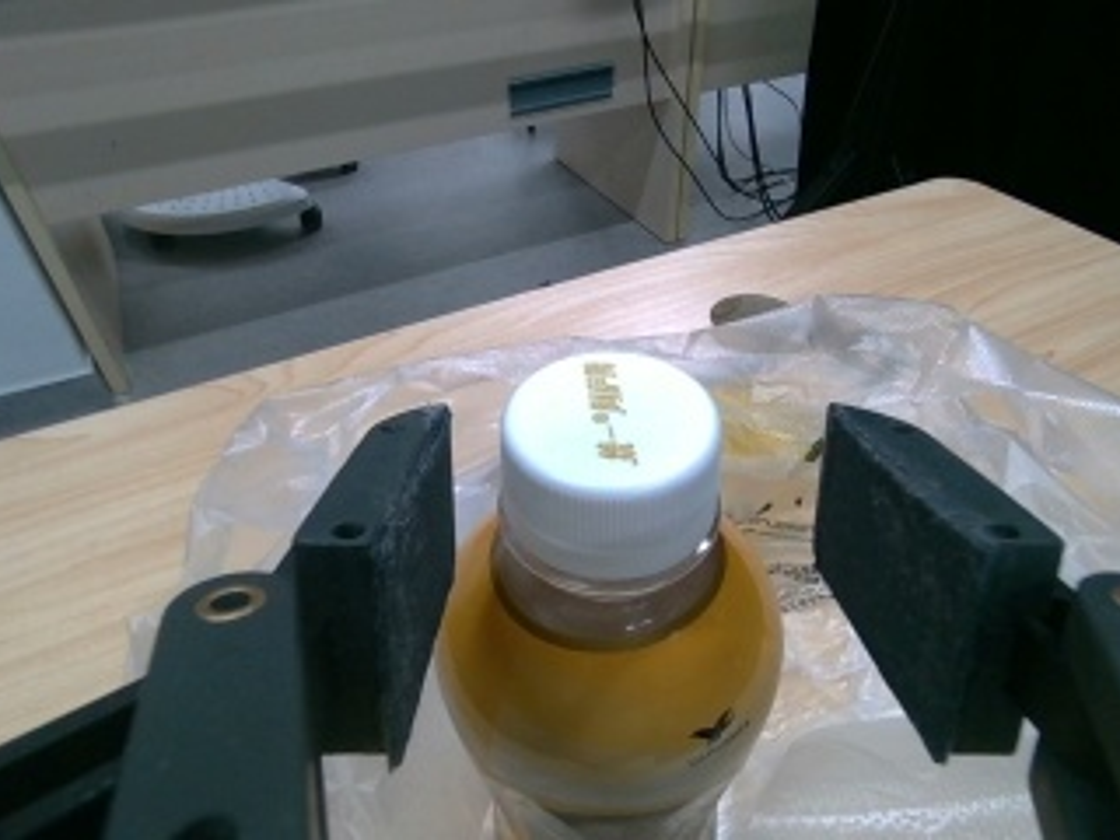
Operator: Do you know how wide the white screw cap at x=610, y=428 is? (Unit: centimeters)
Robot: The white screw cap at x=610, y=428: about 2.8 centimeters.
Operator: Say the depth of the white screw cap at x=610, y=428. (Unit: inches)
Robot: 3.9 inches.
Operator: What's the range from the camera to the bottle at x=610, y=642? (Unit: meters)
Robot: Depth: 0.107 meters.
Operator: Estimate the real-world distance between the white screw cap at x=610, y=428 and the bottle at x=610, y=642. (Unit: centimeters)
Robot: approx 3.1 centimeters
